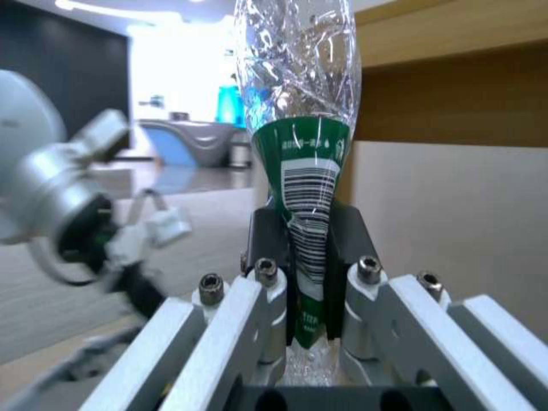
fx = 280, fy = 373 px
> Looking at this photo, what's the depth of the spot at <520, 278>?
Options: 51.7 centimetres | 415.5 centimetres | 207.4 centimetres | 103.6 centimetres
103.6 centimetres
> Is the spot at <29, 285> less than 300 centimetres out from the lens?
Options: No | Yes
Yes
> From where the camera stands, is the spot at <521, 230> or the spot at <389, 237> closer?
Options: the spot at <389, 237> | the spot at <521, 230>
the spot at <521, 230>
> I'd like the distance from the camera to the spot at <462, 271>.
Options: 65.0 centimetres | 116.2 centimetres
116.2 centimetres
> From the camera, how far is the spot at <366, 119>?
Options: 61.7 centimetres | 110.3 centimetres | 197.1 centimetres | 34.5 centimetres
110.3 centimetres
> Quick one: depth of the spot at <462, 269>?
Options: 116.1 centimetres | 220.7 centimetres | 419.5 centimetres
116.1 centimetres
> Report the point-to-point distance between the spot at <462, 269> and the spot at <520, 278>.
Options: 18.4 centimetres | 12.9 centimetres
18.4 centimetres
